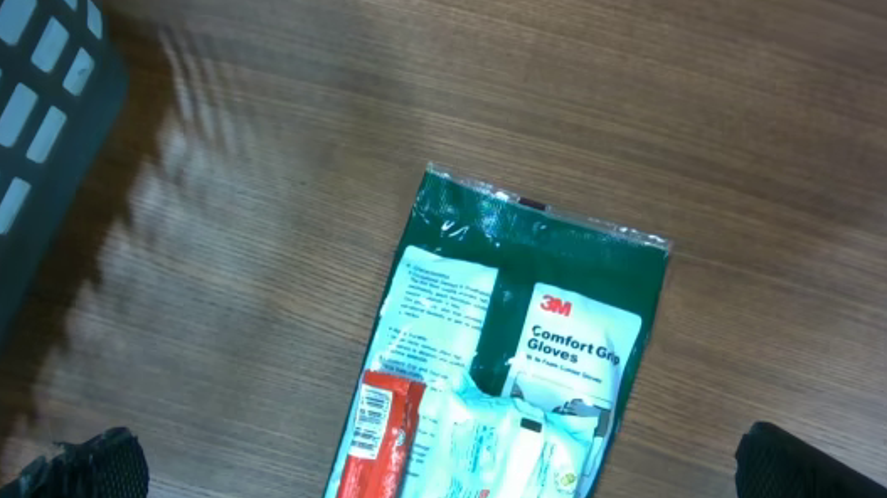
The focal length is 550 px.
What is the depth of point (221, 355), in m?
0.287
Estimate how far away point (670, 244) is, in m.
0.305
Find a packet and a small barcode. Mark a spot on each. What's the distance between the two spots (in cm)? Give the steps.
Packet: at (525, 283), depth ≈ 28.7 cm
Small barcode: at (372, 409), depth ≈ 26.2 cm
Gap across the image ≈ 9.7 cm
Depth gap = 28.7 - 26.2 = 2.5 cm
Total distance = sqrt(gap across the image^2 + depth gap^2) = sqrt(9.7^2 + 2.5^2) = 10.0 cm
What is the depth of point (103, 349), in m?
0.286
